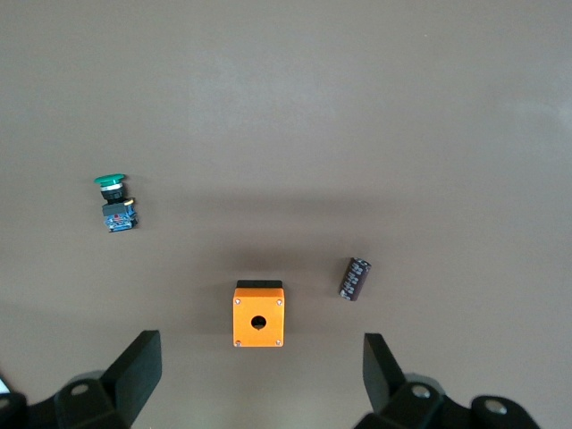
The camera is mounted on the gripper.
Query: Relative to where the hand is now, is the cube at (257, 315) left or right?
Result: left
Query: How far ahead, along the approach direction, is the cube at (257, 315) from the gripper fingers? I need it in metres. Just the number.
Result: 0.318
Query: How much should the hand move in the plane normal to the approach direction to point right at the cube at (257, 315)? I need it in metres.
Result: 0.029 to the left, 0.119 down
